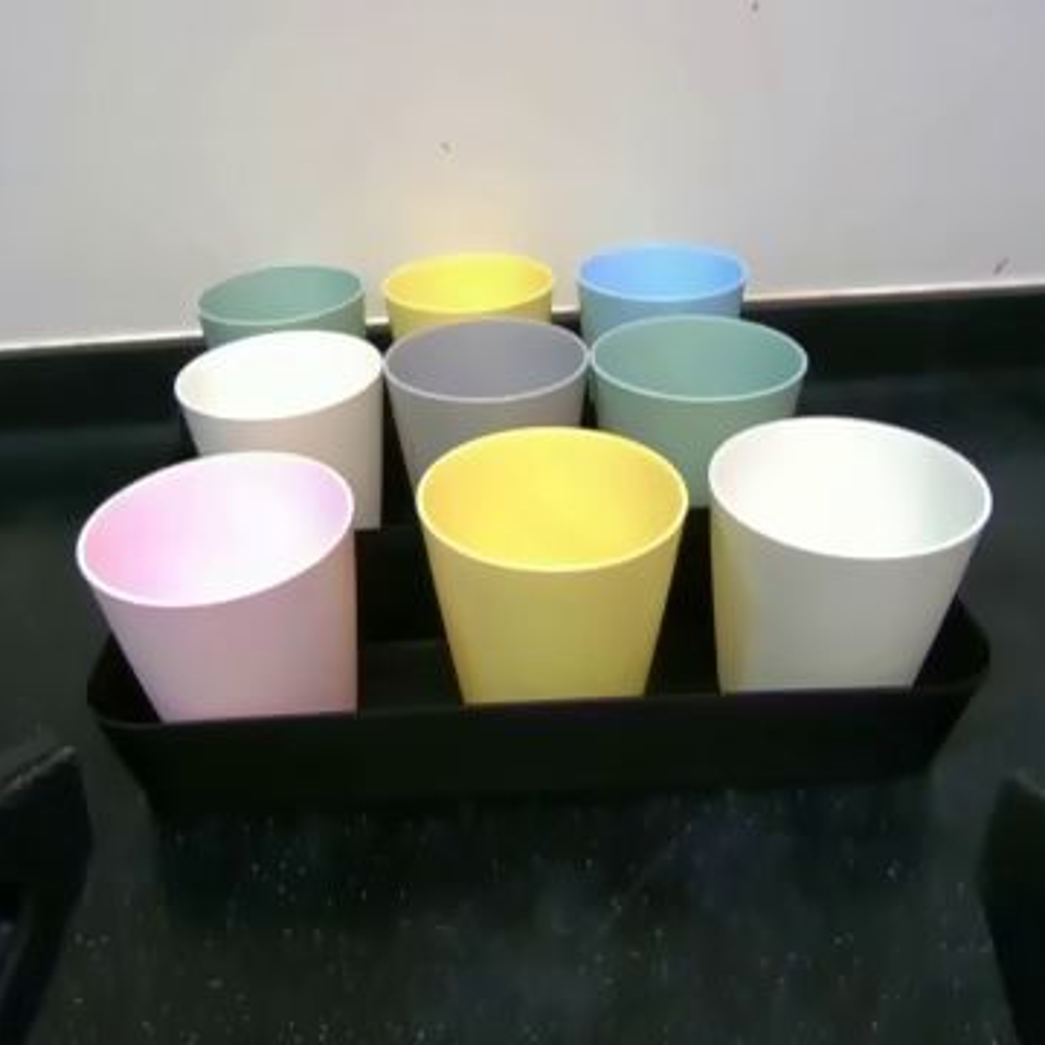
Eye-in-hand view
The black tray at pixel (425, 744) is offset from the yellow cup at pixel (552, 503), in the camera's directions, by 1.5 inches left, 2.7 inches down and 1.3 inches back.
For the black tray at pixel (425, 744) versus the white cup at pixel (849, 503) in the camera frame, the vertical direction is down.
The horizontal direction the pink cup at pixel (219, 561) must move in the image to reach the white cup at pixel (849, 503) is right.
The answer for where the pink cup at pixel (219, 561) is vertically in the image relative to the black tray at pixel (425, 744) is up.
